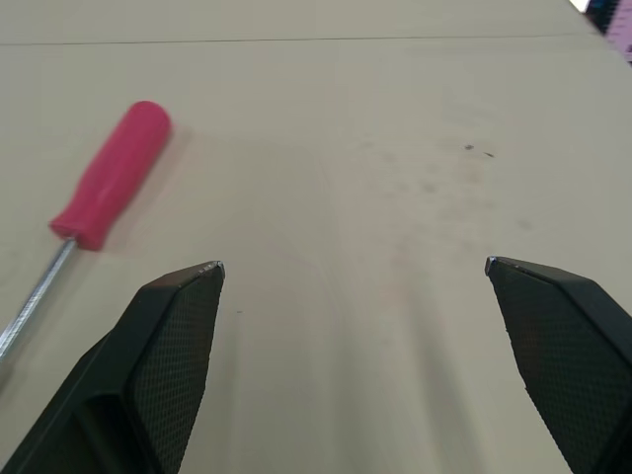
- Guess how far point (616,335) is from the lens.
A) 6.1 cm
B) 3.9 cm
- A)
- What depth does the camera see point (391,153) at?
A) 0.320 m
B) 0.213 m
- B)
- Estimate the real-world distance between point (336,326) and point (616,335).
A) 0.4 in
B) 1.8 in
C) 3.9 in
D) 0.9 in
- C)
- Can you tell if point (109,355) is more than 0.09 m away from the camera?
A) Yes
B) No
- B)
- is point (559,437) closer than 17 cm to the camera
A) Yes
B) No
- A)
